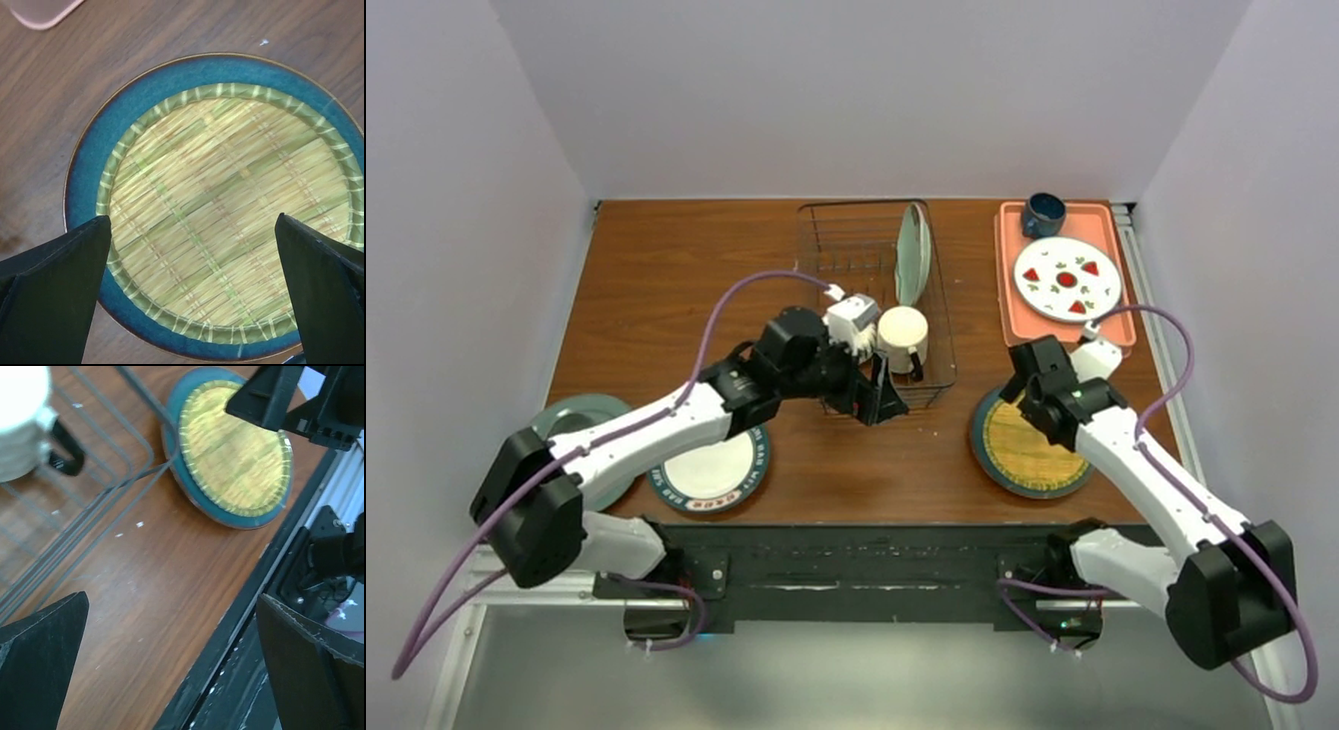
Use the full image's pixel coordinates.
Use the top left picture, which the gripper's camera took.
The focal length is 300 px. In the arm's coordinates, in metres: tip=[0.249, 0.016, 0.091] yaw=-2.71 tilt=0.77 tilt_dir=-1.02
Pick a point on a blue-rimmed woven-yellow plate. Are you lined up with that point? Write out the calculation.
Blue-rimmed woven-yellow plate: pixel (227, 204)
Spot straight below the gripper: (203, 202)
Error right in the image ~ 0.017 m
Error up in the image ~ -0.001 m
Image right, in the arm's axes = (cos(yaw), sin(yaw)) = (cos(-2.71), sin(-2.71)) = (-0.908, -0.418)
Image up, in the arm's axes = (-sin(yaw), cos(yaw)) = (0.418, -0.908)
Move = error right * image right + error up * image up = 0.017 * (-0.908, -0.418) + (-0.001) * (0.418, -0.908) = (-0.016, -0.006) m
Target = tip + move = (0.249, 0.016) + (-0.016, -0.006) = (0.233, 0.010) m
Length of the move = sqrt((-0.016)**2 + (-0.006)**2) = 0.017 m
Lined up (within 0.02 m)? 0.017 < 0.02, so yes
